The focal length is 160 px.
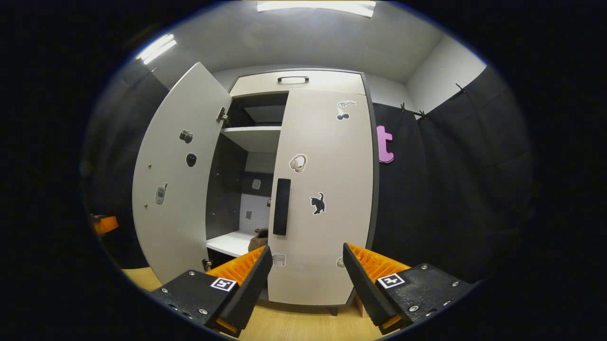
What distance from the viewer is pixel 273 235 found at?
1.152 feet

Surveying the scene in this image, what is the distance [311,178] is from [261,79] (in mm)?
496

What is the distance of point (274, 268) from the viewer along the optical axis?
13.00 inches

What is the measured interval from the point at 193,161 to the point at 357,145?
1.513 feet

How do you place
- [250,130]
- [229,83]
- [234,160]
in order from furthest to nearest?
[229,83] → [234,160] → [250,130]

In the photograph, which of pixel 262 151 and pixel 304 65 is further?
pixel 304 65

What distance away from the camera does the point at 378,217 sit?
2.588ft

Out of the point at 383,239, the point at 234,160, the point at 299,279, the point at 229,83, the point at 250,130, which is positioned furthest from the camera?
the point at 229,83

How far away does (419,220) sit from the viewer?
0.713 m

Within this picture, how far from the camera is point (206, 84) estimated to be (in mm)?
306

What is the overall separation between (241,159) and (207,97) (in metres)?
0.377

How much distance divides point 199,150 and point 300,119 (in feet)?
1.047

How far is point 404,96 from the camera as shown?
1440mm

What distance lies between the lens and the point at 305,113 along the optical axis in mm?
416

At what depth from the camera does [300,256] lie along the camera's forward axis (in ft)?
1.095

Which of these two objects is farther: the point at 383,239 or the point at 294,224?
the point at 383,239

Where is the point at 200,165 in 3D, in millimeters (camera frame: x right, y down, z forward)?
(-315, -32, 377)

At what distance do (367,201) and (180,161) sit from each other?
49.4 cm

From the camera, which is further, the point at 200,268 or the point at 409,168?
the point at 409,168

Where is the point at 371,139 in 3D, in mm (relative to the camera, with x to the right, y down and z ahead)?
(187, -112, 381)

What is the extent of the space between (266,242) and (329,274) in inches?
7.97

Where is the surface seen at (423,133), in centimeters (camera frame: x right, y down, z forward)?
(91.4, -35.8, 84.4)

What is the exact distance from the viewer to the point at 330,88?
0.436 metres
